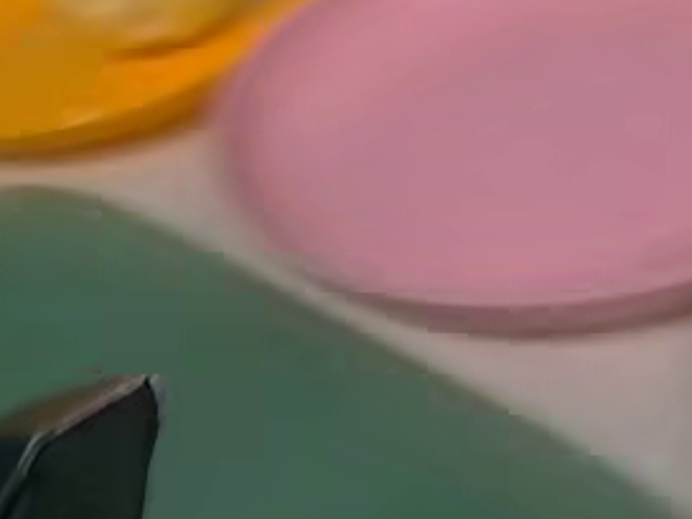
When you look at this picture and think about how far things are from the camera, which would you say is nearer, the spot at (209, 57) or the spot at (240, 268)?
The spot at (240, 268).
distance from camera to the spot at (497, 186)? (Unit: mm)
281 mm.
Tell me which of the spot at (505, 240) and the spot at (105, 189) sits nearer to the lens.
The spot at (505, 240).
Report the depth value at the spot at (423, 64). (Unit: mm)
339 mm.
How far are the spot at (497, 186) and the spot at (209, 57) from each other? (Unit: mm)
141 mm.
